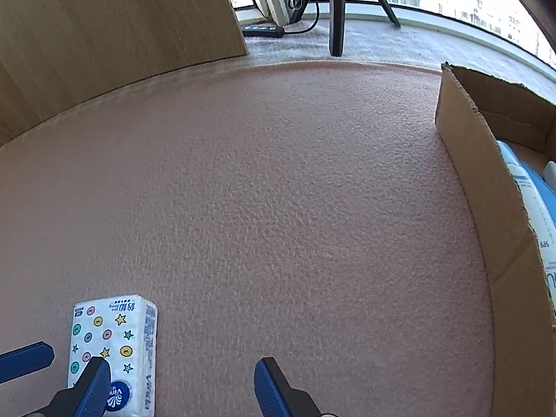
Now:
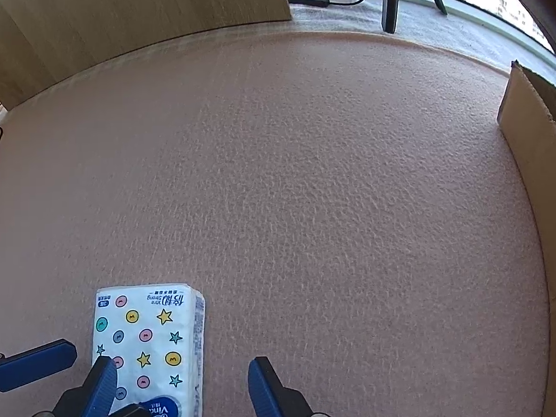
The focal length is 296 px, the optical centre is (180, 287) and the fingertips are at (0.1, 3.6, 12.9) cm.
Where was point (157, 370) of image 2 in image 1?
[114, 360]
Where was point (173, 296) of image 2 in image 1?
[127, 304]
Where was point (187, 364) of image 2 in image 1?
[137, 355]
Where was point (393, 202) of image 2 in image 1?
[317, 215]
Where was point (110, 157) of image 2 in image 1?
[86, 194]
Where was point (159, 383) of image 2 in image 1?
[115, 371]
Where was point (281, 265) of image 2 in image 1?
[218, 277]
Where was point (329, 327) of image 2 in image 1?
[257, 325]
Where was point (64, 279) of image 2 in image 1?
[49, 299]
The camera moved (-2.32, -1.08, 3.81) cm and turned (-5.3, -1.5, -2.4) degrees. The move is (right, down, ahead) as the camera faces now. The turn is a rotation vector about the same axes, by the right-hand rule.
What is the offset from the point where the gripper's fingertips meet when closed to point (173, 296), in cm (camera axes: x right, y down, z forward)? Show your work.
Match in image 1: (127, 304)
Lens distortion: small
Corrected for the turn = (127, 304) rotated by (5.3, 1.5, 2.4) degrees = (135, 275)
Disparity in x = 135 − 173 = -38 px
Pixels from centre = 135 − 180 = -45 px
Depth = (focal length × move right − pixels from centre × move ahead) / disparity = (296 × (-2.32) − (-45) × 3.81) / (-38) = (-686.72 − (-171.45)) / (-38) = -515.27 / (-38) = 13.6 cm
Right of the camera = (x − centre x) × depth / focal length = (173 − 180) × 13.6 / 296 = -0.3 cm
Down from the camera = (y − centre y) × depth / focal length = (296 − 287) × 13.6 / 296 = 0.4 cm
Offset = (right, down, depth) − fingertips = (-0.3, 0.4, 13.6) − (0.1, 3.6, 12.9) = (-0.4, -3.2, 0.7) cm
Is that point where the fingertips would close? no
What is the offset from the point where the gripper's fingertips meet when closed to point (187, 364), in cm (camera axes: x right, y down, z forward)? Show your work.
Match in image 1: (137, 355)
Lens distortion: small
Corrected for the turn = (137, 355) rotated by (5.3, 1.5, 2.4) degrees = (143, 325)
Disparity in x = 143 − 187 = -44 px
Pixels from centre = 143 − 180 = -37 px
Depth = (focal length × move right − pixels from centre × move ahead) / disparity = (296 × (-2.32) − (-37) × 3.81) / (-44) = (-686.72 − (-140.97)) / (-44) = -545.75 / (-44) = 12.4 cm
Right of the camera = (x − centre x) × depth / focal length = (187 − 180) × 12.4 / 296 = 0.3 cm
Down from the camera = (y − centre y) × depth / focal length = (364 − 287) × 12.4 / 296 = 3.2 cm
Offset = (right, down, depth) − fingertips = (0.3, 3.2, 12.4) − (0.1, 3.6, 12.9) = (0.2, -0.4, -0.5) cm
Is that point where the fingertips would close? yes
